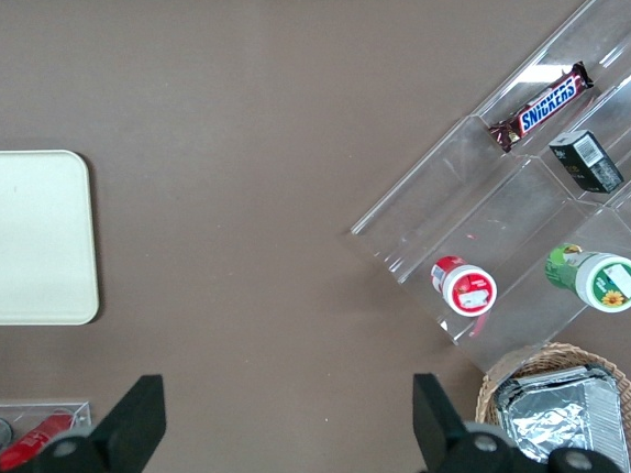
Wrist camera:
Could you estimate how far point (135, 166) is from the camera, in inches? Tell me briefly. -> The range from the camera to point (135, 166) is 24.4 inches.
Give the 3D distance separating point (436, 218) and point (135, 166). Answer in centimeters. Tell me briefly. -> In the real scene, point (436, 218) and point (135, 166) are separated by 43.1 centimeters, point to point.
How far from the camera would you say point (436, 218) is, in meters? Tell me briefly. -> The depth of point (436, 218) is 0.607 meters.
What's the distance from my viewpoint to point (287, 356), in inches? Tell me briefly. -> Point (287, 356) is at a depth of 25.7 inches.
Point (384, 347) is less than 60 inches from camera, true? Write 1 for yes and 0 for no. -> 1
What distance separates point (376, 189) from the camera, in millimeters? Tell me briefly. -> Point (376, 189) sits 610 millimeters from the camera.
